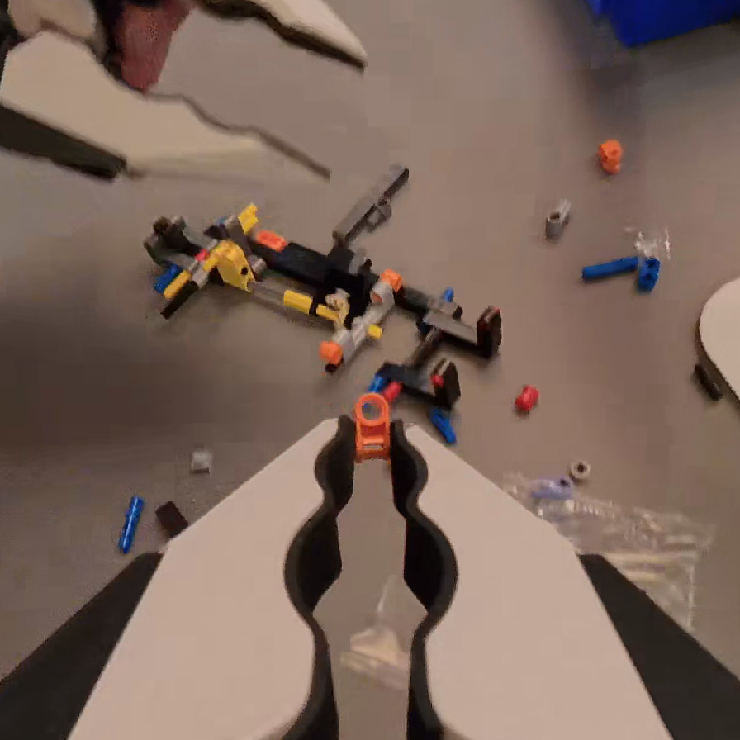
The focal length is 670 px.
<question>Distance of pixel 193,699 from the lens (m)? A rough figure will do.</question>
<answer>I'd say 0.07m.</answer>
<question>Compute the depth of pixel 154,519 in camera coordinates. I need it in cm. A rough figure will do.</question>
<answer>It's about 28cm away.</answer>
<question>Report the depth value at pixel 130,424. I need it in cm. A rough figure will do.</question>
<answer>Looks like 32cm.</answer>
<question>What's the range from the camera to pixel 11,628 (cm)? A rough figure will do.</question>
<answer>It's about 26cm away.</answer>
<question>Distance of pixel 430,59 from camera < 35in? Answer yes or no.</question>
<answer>yes</answer>
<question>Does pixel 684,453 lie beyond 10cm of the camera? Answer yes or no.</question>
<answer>yes</answer>
